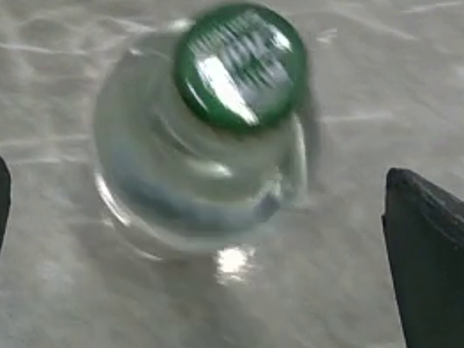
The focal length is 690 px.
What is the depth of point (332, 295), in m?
0.29
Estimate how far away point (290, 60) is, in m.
0.13
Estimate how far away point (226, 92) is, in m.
0.13
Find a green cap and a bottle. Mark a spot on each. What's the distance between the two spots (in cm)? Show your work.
Green cap: at (242, 73), depth: about 13.1 cm
Bottle: at (207, 122), depth: about 13.3 cm
Offset across the image: about 1.2 cm
Depth offset = 13.3 - 13.1 = 0.2 cm
Distance = sqrt(offset across the image^2 + depth offset^2) = sqrt(1.2^2 + 0.2^2) = 1.2 cm
